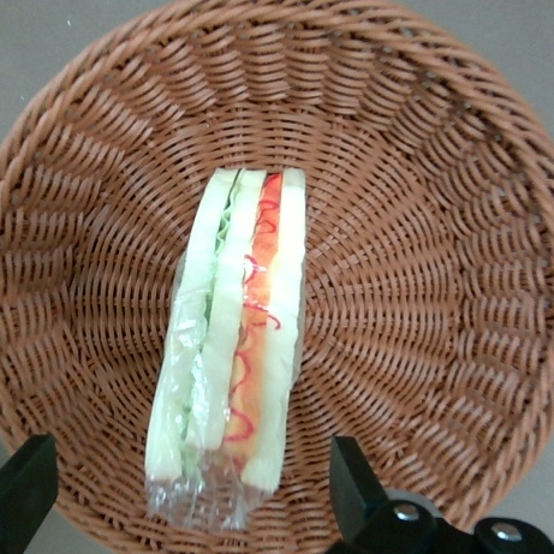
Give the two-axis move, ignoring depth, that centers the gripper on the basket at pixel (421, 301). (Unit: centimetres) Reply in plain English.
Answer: About 11.8 cm right and 3.3 cm up.
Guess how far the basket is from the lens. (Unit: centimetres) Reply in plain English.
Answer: Its depth is about 25.7 cm.
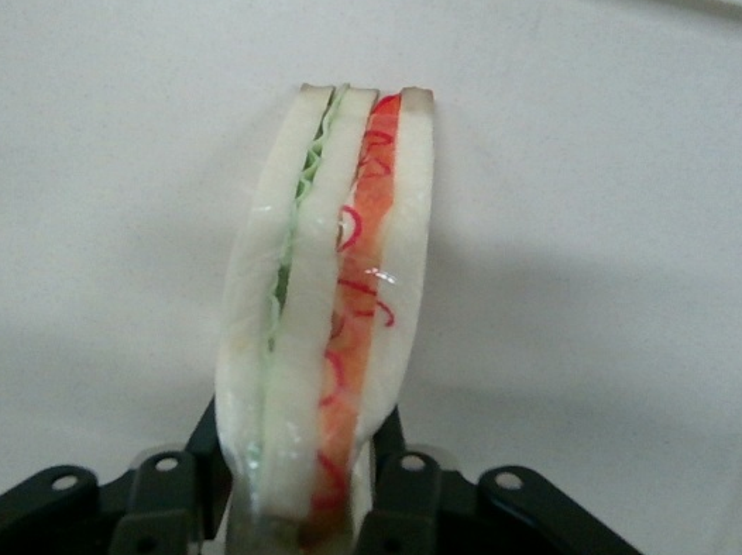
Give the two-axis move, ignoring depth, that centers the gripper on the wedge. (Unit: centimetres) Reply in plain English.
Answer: About 0.6 cm right and 3.9 cm up.
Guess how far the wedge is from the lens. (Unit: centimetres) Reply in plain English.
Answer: Its depth is about 12.8 cm.
